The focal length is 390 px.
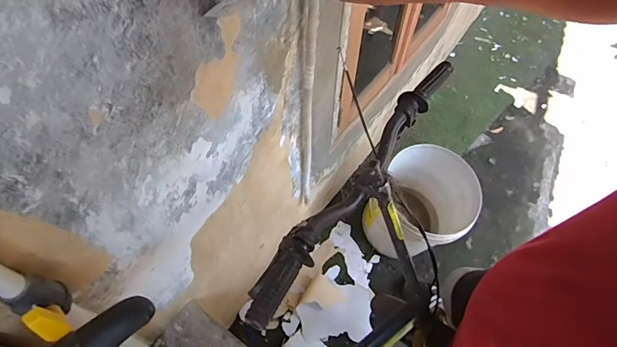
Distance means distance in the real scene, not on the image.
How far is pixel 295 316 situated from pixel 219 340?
495 millimetres

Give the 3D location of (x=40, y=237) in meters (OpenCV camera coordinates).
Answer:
(-0.308, 0.073, 0.462)

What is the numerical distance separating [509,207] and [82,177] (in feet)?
5.578

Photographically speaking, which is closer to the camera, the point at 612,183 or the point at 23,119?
the point at 23,119

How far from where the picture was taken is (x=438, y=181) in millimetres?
1431

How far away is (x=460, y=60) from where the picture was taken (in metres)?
1.996

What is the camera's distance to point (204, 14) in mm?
472

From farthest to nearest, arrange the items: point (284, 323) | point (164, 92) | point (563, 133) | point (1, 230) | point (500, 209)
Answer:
1. point (563, 133)
2. point (500, 209)
3. point (284, 323)
4. point (164, 92)
5. point (1, 230)

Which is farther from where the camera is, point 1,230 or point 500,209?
point 500,209

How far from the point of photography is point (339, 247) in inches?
58.68

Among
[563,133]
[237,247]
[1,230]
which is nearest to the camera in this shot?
[1,230]

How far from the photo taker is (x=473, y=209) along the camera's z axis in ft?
4.156

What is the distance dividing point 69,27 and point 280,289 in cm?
33.5

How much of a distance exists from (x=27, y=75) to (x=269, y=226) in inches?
31.46

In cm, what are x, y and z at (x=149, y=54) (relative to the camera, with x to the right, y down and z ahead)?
(-17.7, -13.3, 44.1)

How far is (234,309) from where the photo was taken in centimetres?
127.0

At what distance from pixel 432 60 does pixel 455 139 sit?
415 mm

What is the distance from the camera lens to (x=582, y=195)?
1.762 metres

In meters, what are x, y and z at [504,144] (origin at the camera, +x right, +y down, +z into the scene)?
(0.937, -0.139, 1.849)

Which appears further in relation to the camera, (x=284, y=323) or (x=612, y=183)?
(x=612, y=183)

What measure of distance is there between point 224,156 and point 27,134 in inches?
13.70

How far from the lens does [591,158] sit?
189.2cm

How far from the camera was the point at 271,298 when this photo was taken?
44.7 cm
